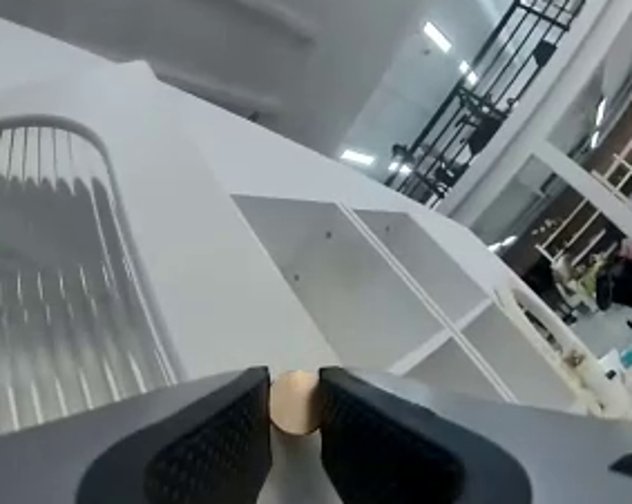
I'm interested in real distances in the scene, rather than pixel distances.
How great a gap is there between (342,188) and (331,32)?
389.6 centimetres

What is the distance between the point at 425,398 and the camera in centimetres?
8.7

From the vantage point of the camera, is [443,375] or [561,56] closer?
[443,375]

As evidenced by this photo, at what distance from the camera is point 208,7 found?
327.4 cm

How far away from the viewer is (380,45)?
186.61 inches

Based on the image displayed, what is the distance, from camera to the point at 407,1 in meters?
4.141

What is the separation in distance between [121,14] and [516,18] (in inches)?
199.79

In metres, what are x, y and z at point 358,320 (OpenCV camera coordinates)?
(0.080, 0.129, 0.634)

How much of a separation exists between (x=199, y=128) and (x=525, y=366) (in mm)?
1258

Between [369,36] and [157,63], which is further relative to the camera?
[369,36]

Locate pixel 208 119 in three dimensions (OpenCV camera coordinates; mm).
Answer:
(-444, -549, 1279)

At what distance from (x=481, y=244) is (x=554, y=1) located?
3793mm

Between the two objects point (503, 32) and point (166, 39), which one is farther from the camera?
point (503, 32)

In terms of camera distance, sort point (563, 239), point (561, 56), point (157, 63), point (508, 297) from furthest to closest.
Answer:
point (563, 239), point (157, 63), point (561, 56), point (508, 297)

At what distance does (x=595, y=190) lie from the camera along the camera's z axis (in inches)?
119.34

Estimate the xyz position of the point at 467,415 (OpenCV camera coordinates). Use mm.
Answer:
(36, 39, 74)

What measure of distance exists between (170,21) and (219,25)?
63.8 centimetres

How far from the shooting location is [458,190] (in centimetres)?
408.8

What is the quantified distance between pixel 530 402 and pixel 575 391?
0.101 metres

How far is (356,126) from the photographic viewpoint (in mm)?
5471

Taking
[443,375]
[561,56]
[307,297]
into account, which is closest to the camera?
[443,375]

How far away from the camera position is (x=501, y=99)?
156.70 inches

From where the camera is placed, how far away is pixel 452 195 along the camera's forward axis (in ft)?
13.657
